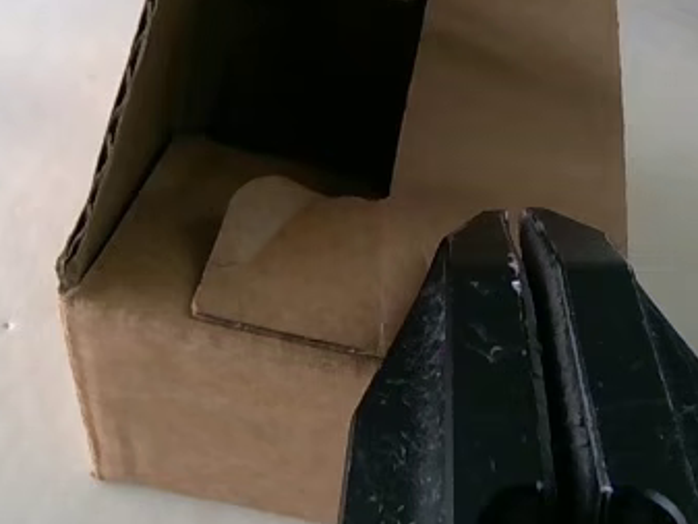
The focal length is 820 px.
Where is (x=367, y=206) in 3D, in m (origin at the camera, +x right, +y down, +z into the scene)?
(0.002, -0.007, 0.105)

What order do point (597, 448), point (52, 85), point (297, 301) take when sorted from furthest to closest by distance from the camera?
1. point (52, 85)
2. point (297, 301)
3. point (597, 448)

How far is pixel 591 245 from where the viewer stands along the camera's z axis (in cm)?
7.9

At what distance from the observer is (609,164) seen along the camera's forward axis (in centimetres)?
11.8

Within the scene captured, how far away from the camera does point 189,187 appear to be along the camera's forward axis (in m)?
0.11

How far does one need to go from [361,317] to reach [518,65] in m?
0.05

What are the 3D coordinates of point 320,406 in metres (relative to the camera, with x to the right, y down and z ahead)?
(-0.003, 0.017, 0.102)

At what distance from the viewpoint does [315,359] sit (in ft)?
0.31

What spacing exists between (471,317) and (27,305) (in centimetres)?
10.4

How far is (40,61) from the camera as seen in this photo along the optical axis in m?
0.18

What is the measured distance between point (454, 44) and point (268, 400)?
5.8cm

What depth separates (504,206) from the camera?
0.352 ft

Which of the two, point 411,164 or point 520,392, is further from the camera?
point 411,164

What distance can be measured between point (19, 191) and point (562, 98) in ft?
0.34

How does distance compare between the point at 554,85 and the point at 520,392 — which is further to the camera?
the point at 554,85

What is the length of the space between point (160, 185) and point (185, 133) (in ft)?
0.05

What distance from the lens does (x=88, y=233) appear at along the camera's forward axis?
9.4 centimetres

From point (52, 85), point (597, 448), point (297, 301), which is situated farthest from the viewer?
point (52, 85)

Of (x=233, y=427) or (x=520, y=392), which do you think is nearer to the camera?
(x=520, y=392)

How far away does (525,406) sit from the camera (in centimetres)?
6.3

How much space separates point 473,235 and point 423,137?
0.03 m

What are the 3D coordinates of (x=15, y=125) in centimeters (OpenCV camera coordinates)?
(-6.7, -2.8, 17.0)

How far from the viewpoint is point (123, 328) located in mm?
97
